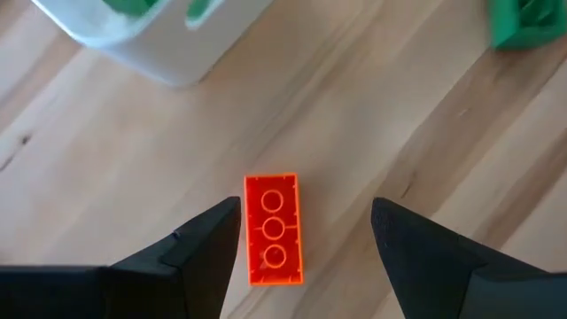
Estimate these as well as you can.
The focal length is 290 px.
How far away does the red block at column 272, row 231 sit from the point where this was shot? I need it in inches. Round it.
The red block at column 272, row 231 sits about 7 inches away.
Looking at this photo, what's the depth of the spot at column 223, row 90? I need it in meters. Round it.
0.20 meters, roughly.
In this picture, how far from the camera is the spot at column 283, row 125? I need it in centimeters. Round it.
Somewhere near 20 centimeters.
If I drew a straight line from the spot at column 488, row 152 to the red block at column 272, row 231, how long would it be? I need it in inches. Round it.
Estimated: 6 inches.
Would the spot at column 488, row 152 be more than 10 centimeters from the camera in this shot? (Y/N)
Y
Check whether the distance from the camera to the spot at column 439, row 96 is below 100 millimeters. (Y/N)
N
